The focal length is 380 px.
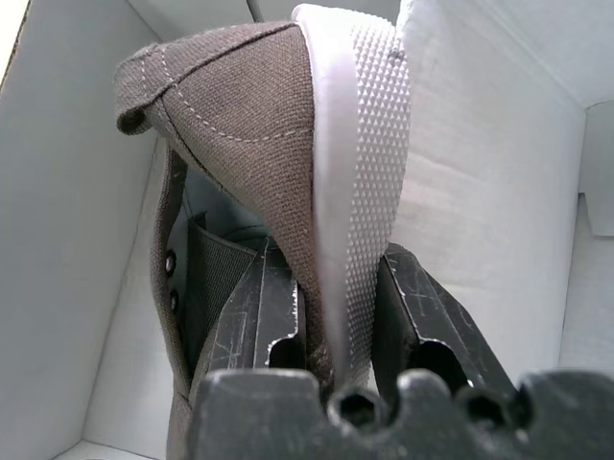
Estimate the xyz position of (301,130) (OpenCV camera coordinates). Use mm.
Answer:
(0, -17, 67)

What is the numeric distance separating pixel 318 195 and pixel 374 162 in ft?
0.041

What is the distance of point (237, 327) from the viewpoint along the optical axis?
61 millimetres

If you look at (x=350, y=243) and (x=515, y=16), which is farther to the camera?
(x=515, y=16)

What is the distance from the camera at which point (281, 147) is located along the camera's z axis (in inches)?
2.64

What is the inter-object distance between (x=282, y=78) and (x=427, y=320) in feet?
0.164

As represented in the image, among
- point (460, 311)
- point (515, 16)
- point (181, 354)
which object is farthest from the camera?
point (515, 16)

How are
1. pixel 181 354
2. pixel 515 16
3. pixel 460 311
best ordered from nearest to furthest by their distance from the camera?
1. pixel 460 311
2. pixel 181 354
3. pixel 515 16

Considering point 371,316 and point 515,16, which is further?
point 515,16

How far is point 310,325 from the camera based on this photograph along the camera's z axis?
0.226 feet

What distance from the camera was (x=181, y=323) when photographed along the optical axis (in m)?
0.112

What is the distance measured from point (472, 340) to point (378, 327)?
0.017m

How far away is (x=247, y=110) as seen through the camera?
7.1 cm

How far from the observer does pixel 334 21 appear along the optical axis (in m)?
0.071

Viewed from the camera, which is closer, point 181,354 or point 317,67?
point 317,67

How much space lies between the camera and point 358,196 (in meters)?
0.068

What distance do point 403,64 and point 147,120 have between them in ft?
0.179

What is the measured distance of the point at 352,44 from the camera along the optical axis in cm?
6.9

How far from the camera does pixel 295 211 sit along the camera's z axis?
0.218ft

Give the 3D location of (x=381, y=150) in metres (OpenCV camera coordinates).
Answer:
(0.014, -0.014, 0.070)

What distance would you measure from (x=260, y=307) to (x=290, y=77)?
0.138ft

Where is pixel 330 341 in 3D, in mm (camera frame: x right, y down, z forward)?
(5, 21, 70)
